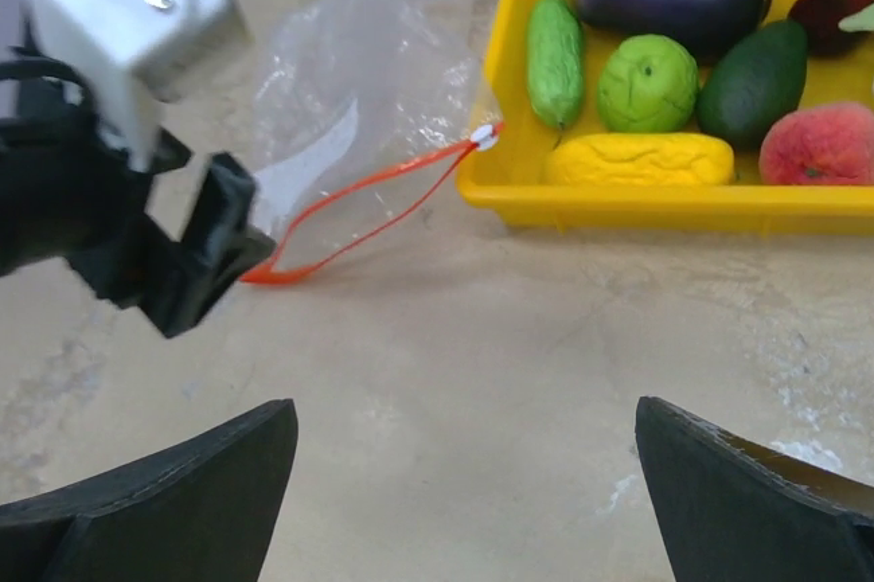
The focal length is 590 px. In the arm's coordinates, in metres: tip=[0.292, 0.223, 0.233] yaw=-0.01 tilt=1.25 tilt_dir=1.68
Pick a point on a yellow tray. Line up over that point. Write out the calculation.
Yellow tray: pixel (724, 206)
Spot straight below the gripper: (595, 502)
Gap right in the picture ≈ 0.096 m
Gap up in the picture ≈ 0.139 m
Picture right, in the arm's axes = (cos(yaw), sin(yaw)) = (cos(-0.01), sin(-0.01)) = (1.000, -0.010)
Picture up, in the arm's axes = (-sin(yaw), cos(yaw)) = (0.010, 1.000)
Move = gap right × picture right + gap up × picture up = 0.096 × (1.000, -0.010) + 0.139 × (0.010, 1.000) = (0.097, 0.138) m
Goal = tip + move = (0.292, 0.223) + (0.097, 0.138) = (0.389, 0.361) m
Length of the move = √(0.097² + 0.138²) = 0.169 m
Lined up before the move (within 0.02 m)? 0.169 ≥ 0.02, so no
